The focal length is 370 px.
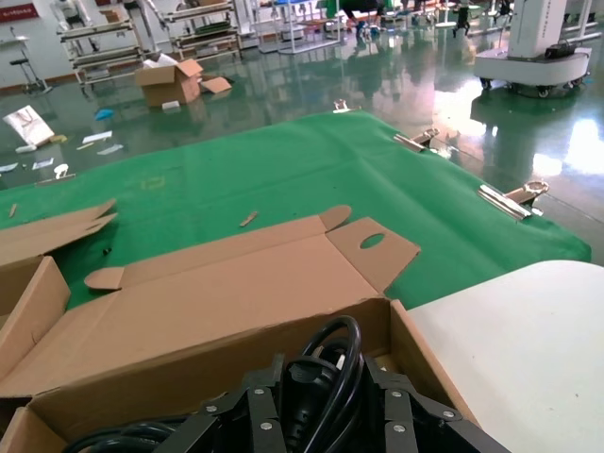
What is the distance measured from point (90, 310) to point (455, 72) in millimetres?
4112

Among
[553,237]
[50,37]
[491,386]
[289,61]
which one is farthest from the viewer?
[50,37]

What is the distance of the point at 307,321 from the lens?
255mm

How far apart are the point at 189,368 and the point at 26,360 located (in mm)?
142

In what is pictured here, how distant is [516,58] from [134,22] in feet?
17.274

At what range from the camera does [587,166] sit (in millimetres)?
1869

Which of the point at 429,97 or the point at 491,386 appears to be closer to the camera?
the point at 491,386

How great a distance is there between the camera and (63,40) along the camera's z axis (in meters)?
5.178

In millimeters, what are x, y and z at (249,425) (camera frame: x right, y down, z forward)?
(-17, 62, 116)

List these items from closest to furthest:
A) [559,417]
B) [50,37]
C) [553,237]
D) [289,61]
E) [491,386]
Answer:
[559,417] → [491,386] → [553,237] → [289,61] → [50,37]

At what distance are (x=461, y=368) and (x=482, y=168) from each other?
2.049m

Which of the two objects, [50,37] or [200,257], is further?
[50,37]

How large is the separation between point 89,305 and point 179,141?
3.022 meters

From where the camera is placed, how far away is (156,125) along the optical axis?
3.600 meters

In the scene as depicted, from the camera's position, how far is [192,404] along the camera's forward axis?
0.858 ft

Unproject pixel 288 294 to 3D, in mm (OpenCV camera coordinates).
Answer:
(-12, 52, 293)

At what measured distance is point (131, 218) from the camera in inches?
21.19

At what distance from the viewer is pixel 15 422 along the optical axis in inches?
8.44

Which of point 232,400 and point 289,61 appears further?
point 289,61

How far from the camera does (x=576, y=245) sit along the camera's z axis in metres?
0.353

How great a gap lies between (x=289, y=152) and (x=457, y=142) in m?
2.050

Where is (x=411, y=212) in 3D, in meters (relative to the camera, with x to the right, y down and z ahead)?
(0.127, -0.019, 0.440)

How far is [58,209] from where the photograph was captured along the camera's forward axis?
612mm
